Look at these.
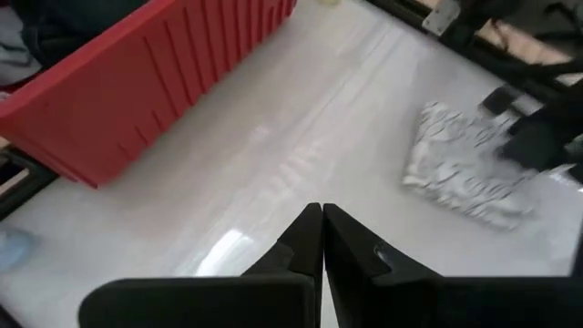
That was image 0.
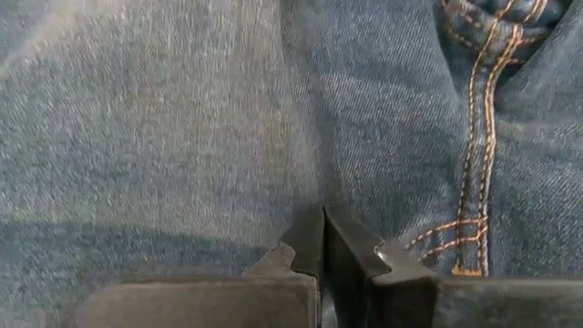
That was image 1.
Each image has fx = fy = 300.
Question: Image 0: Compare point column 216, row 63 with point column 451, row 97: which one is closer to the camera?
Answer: point column 216, row 63

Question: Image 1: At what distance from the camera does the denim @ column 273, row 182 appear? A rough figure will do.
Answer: about 12 cm

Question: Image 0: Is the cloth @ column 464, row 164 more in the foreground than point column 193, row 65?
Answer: no

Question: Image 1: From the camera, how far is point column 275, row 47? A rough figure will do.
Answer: about 13 cm

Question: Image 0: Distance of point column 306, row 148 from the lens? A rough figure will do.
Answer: about 51 cm

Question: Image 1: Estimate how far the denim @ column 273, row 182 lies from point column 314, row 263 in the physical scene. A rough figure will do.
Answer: about 6 cm

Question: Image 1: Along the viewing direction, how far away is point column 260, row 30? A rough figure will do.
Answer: about 13 cm

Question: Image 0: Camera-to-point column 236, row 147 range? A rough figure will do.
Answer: about 51 cm

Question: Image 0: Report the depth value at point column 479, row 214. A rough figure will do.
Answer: about 49 cm

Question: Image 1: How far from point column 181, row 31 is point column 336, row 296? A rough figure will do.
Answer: about 12 cm

